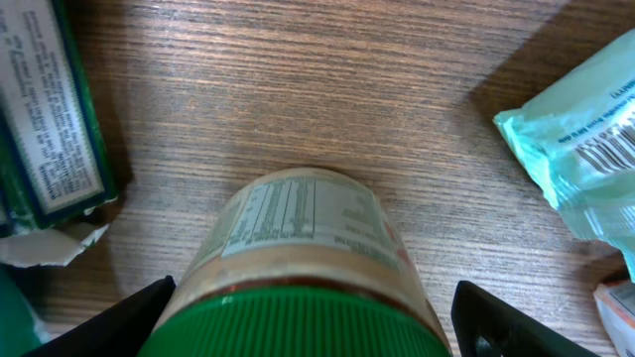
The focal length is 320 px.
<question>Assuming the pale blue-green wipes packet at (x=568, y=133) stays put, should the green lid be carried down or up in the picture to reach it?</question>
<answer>up</answer>
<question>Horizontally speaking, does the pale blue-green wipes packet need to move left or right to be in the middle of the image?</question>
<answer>left</answer>
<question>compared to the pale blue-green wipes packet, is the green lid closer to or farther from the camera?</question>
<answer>closer</answer>
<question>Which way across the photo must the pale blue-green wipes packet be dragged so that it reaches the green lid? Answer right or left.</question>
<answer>left</answer>
